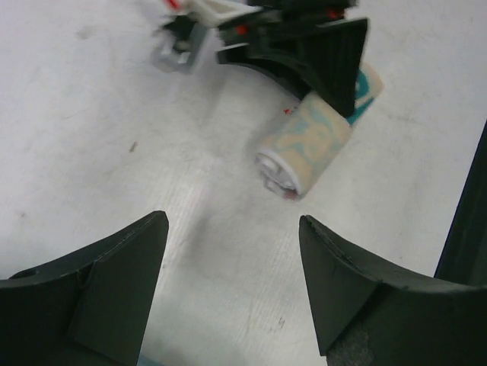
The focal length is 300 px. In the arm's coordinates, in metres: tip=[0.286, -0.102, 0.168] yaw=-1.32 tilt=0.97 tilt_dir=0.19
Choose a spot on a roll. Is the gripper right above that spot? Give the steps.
Roll: at (294, 155)
Going straight down, the gripper lands at: (223, 216)
Offset right in the image ≈ 0.058 m
Offset up in the image ≈ 0.052 m
Image right, in the arm's axes = (cos(yaw), sin(yaw)) = (cos(-1.32), sin(-1.32)) = (0.248, -0.969)
Image up, in the arm's axes = (-sin(yaw), cos(yaw)) = (0.969, 0.248)
Move = offset right * image right + offset up * image up = 0.058 * (0.248, -0.969) + 0.052 * (0.969, 0.248) = (0.065, -0.043) m
New position = tip + move = (0.286, -0.102) + (0.065, -0.043) = (0.351, -0.145) m
Length of the move = sqrt(0.065^2 + (-0.043)^2) = 0.078 m
Lined up (within 0.02 m)? 0.078 >= 0.02, so no
